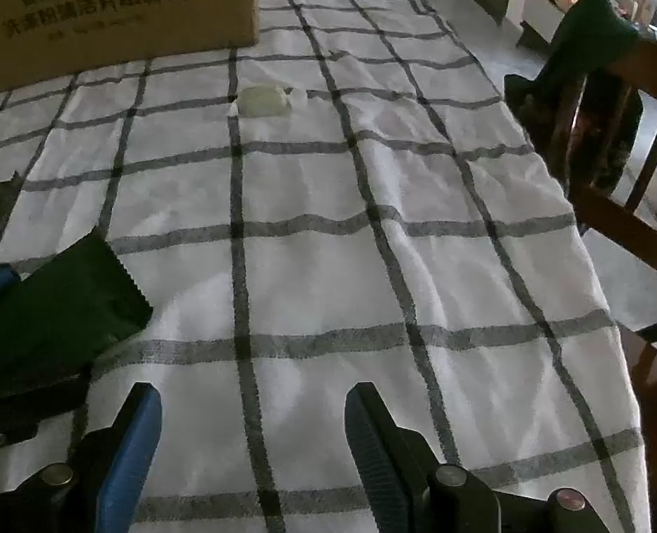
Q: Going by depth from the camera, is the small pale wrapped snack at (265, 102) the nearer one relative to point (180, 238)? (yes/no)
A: No
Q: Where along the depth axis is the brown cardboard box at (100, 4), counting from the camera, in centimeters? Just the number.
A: 21.9
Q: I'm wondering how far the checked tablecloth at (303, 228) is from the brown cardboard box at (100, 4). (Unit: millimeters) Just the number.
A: 213
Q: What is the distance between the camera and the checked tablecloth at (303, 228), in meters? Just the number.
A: 0.176
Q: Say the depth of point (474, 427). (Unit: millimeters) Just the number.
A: 133
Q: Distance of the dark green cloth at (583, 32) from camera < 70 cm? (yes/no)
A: Yes
